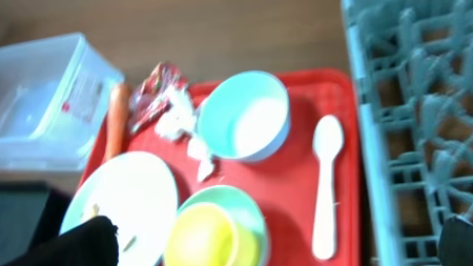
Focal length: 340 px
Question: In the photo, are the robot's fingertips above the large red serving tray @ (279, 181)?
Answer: No.

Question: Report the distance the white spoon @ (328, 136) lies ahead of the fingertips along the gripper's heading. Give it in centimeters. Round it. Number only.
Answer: 29

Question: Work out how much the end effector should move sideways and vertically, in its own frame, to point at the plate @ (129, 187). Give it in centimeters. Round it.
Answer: left: 21 / down: 23

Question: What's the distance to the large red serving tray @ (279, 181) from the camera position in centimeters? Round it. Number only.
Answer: 41

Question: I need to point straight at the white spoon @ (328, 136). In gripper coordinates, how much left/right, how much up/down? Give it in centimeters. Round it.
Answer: right: 6 / down: 13

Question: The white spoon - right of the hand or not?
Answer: Yes.

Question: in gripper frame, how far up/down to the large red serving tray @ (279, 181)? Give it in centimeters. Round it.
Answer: down: 18

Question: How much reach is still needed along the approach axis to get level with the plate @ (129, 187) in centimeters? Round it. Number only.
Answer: 31

